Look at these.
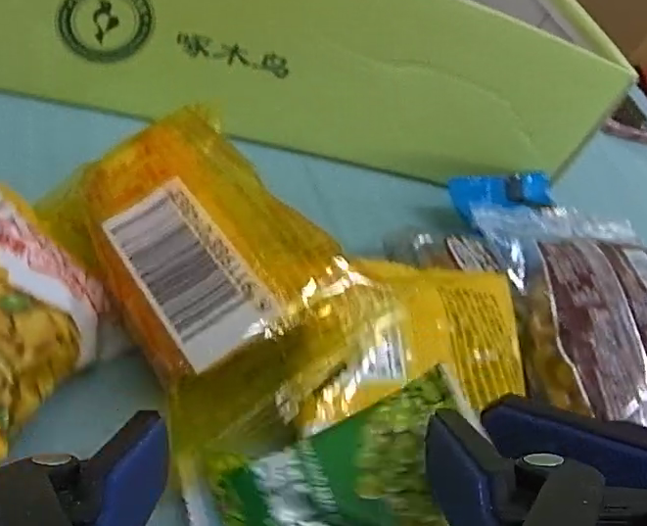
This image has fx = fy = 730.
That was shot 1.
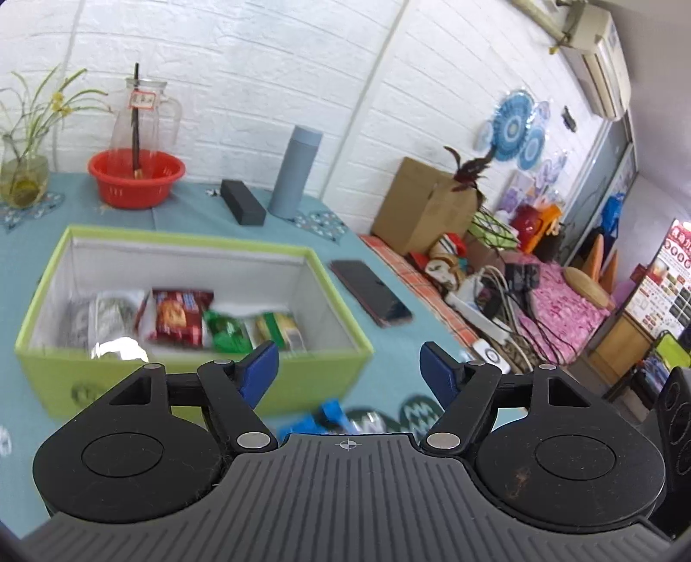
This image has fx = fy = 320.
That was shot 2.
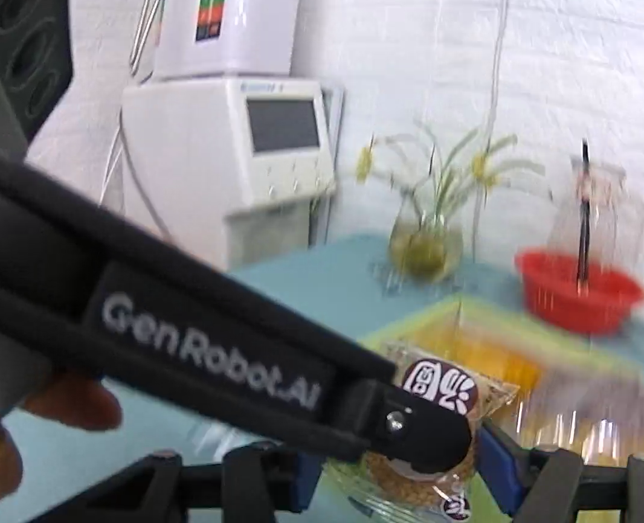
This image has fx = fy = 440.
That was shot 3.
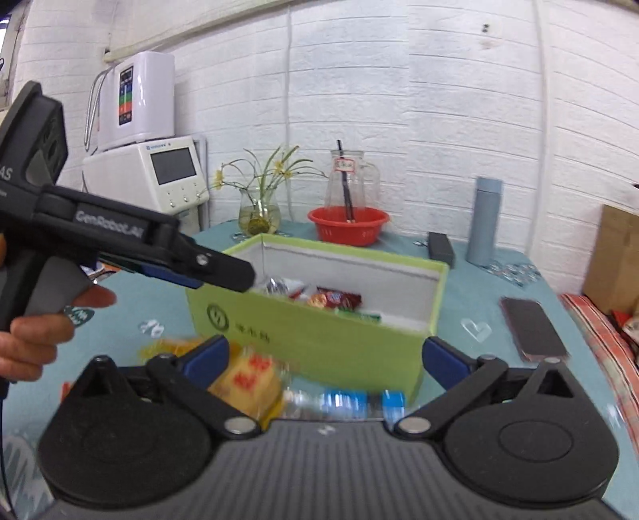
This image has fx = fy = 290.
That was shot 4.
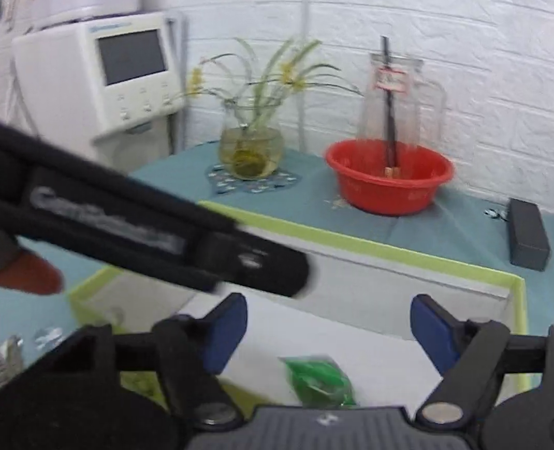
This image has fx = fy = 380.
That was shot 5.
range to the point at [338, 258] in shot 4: 40.7 cm
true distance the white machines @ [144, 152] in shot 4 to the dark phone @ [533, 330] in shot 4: 92.9 cm
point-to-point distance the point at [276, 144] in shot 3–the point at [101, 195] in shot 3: 55.4 cm
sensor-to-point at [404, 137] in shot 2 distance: 84.0 cm
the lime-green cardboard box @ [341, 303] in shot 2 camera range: 30.5 cm
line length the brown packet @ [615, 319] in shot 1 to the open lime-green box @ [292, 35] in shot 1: 16.0 cm
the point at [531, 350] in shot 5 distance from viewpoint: 7.6 cm
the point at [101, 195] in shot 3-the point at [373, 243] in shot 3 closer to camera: The point at [373, 243] in shot 3
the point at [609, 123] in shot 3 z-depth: 52.7 cm
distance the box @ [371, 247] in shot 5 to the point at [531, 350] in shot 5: 20.5 cm
